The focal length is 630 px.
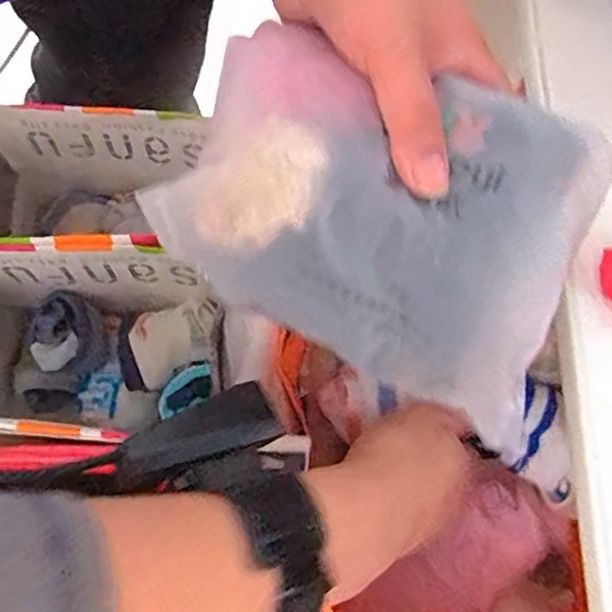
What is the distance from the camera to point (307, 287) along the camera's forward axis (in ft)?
0.77

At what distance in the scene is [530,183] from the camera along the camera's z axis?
0.24 m

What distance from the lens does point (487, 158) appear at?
243 millimetres

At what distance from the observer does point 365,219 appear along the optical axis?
23.5cm

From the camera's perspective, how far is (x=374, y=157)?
0.779ft

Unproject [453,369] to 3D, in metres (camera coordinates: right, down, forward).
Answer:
(0.059, 0.025, 0.254)

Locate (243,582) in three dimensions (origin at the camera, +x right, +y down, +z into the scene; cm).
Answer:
(-2.1, 9.4, 22.5)

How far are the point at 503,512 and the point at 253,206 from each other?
1.001ft

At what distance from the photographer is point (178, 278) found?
0.40 metres

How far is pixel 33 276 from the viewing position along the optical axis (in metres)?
0.40

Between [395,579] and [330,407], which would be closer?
[330,407]

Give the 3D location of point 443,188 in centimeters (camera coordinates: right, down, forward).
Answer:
(5.3, -4.5, 23.9)

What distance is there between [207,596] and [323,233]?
12.9cm

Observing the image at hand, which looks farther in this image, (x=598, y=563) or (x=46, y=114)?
(x=46, y=114)

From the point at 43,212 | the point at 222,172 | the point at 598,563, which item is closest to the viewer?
the point at 222,172

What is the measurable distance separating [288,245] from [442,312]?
6.7 centimetres

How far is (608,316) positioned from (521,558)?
0.603ft

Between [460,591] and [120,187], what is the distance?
14.32 inches

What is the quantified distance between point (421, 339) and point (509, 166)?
7.6cm

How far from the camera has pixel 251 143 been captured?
219mm

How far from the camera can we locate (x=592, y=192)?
0.856ft

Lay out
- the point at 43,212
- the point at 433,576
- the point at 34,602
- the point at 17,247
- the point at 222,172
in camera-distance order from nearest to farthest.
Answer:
the point at 34,602 < the point at 222,172 < the point at 17,247 < the point at 433,576 < the point at 43,212

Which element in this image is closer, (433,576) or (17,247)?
(17,247)
